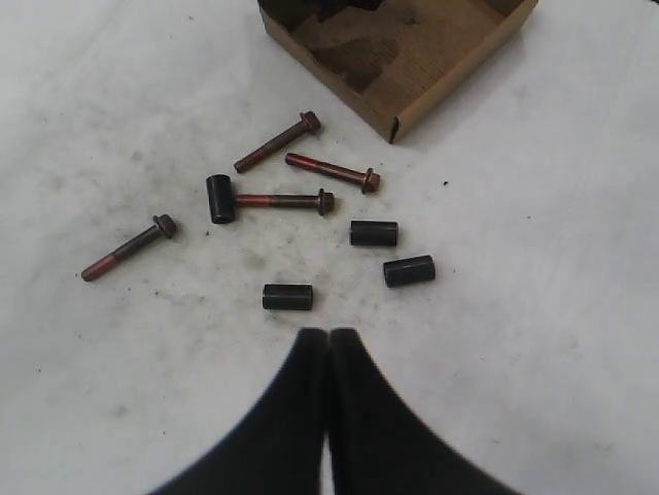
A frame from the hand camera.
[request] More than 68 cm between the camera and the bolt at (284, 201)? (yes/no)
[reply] no
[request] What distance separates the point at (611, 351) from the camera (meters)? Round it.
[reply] Depth: 0.34 m.
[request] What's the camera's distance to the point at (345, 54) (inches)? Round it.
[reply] 16 in, roughly.
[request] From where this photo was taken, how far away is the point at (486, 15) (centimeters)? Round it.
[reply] Roughly 42 cm from the viewpoint.
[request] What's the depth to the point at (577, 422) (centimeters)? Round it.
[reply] Estimated at 33 cm.
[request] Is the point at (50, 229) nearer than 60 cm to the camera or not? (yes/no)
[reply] yes
